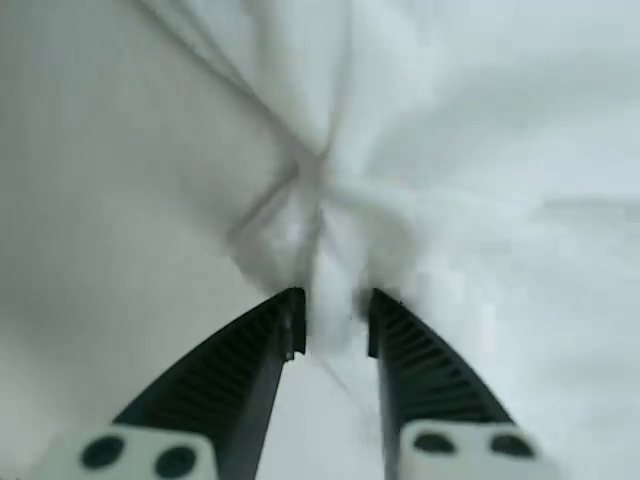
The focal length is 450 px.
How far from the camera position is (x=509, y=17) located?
9.9 cm

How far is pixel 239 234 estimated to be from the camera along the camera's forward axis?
0.124 metres

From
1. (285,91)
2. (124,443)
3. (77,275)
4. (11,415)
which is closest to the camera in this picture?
(124,443)

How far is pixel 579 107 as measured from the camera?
0.106m

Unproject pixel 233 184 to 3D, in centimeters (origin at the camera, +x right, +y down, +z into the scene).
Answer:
(-2.5, -1.4, 11.6)

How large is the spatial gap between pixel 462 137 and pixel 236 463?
8.8 cm

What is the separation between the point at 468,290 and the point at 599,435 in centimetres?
7.7

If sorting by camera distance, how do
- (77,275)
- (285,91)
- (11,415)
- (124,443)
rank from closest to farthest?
(124,443) → (285,91) → (77,275) → (11,415)

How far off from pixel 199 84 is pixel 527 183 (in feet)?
0.278

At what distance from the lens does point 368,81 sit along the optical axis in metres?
0.107

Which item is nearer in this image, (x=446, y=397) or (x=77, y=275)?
(x=446, y=397)

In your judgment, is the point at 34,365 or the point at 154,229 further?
the point at 34,365

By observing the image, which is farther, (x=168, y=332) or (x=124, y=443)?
(x=168, y=332)

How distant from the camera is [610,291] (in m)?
0.127

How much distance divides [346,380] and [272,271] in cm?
4.6

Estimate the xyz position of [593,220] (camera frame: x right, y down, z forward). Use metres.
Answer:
(0.069, -0.005, 0.118)

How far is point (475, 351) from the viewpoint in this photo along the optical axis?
0.139 meters

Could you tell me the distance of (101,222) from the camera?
12.3 cm

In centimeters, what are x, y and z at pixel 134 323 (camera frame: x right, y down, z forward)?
(-6.0, 2.5, 13.9)

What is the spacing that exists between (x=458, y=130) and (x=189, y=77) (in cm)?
6.6

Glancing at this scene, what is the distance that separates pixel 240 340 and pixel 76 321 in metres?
0.066

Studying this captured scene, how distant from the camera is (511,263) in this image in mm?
125

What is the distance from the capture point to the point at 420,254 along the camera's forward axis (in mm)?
125
